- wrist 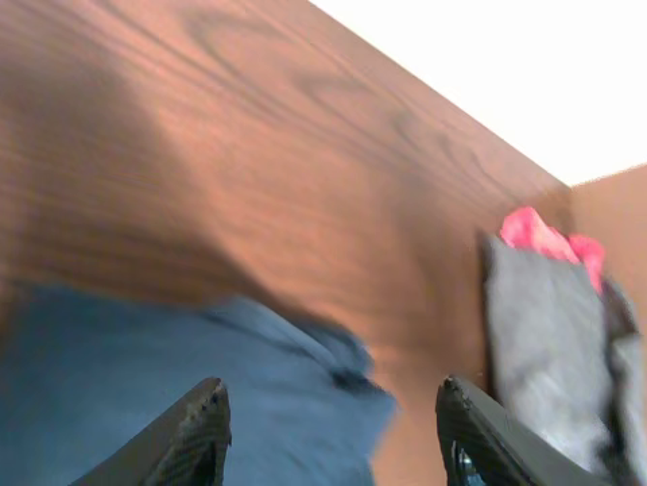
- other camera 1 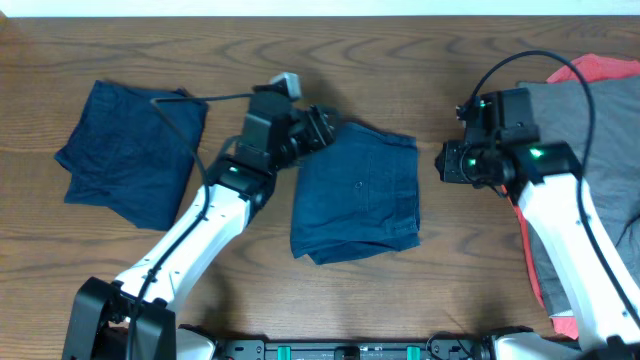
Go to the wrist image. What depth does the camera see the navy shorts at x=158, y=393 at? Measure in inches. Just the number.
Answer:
9.7
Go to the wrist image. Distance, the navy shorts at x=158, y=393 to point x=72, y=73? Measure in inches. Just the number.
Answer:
7.4
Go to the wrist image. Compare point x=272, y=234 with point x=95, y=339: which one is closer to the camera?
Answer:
point x=95, y=339
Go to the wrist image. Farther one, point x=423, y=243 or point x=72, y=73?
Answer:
point x=423, y=243
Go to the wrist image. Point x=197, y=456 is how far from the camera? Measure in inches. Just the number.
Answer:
2.9
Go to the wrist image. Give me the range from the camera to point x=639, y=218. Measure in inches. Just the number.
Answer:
29.1
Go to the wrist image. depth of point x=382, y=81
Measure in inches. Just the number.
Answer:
18.7
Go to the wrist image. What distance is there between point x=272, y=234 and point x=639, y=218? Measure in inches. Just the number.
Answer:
28.3
